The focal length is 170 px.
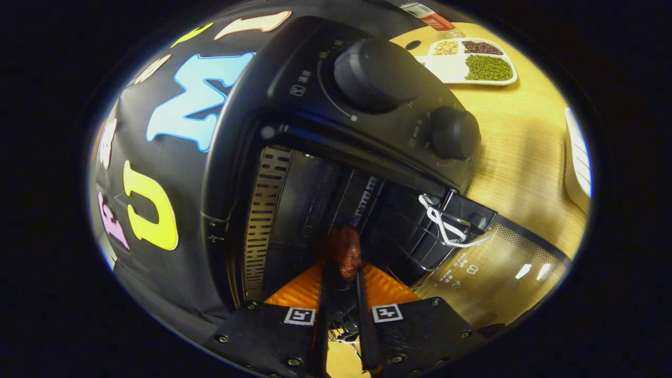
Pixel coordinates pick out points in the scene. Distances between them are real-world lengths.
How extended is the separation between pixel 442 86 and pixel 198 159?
465 millimetres

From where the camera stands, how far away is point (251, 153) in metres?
0.06

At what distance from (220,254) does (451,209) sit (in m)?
0.16

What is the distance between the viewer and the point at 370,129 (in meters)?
0.07

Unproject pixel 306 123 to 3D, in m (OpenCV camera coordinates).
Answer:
(-0.011, -0.030, 0.058)

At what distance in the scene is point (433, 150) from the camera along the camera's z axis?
84mm

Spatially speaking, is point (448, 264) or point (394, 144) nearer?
point (394, 144)

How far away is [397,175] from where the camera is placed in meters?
0.09

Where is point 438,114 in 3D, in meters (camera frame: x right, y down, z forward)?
(0.058, -0.051, 0.073)

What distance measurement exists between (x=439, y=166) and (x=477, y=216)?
5.3 centimetres

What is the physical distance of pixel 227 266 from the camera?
69mm

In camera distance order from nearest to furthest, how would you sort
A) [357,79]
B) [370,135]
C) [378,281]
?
[357,79] → [370,135] → [378,281]

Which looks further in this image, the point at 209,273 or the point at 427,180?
the point at 427,180

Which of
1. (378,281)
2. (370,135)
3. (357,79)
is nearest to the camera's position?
(357,79)

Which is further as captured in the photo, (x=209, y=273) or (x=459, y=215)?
(x=459, y=215)

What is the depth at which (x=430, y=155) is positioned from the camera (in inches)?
3.34

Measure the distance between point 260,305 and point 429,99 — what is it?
6.09 inches

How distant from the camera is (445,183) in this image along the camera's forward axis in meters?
0.10

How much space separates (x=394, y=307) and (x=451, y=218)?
72 mm

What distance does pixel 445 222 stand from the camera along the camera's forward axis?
0.312ft

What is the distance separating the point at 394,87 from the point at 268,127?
0.163ft

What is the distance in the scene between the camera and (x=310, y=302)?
7.5 cm

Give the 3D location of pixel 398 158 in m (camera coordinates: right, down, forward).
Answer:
(0.031, -0.020, 0.080)
